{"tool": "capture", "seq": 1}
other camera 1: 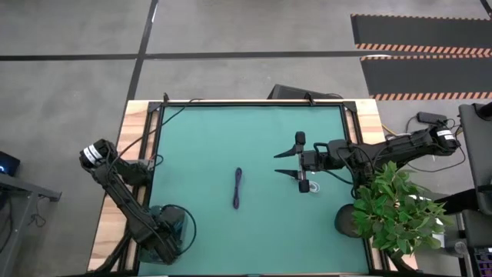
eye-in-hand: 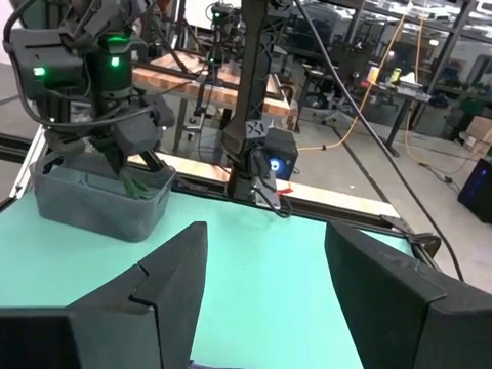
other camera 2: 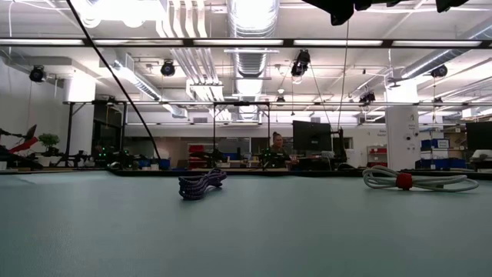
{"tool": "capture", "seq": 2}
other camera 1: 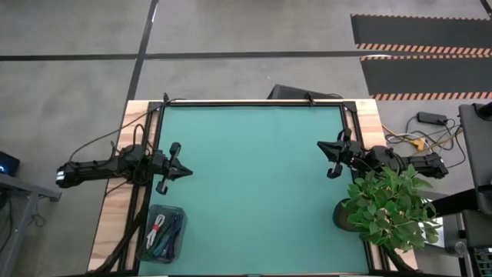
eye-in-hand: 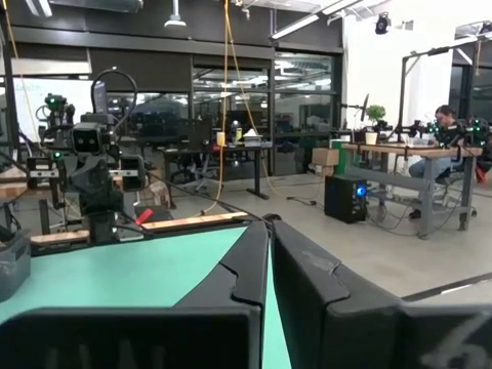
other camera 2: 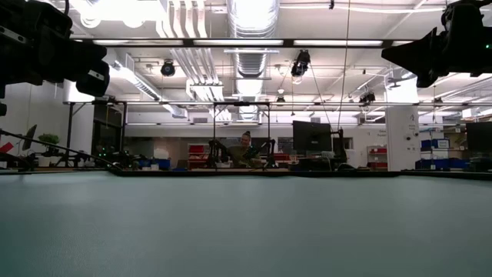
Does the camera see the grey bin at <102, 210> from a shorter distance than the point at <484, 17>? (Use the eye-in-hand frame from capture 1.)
yes

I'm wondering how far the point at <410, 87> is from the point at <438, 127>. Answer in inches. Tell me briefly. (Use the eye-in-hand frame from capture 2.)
Close to 31.0 inches.

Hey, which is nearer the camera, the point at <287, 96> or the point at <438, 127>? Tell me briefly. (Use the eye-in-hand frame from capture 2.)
The point at <438, 127> is the nearer one.

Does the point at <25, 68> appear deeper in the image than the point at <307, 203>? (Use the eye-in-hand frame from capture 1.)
no

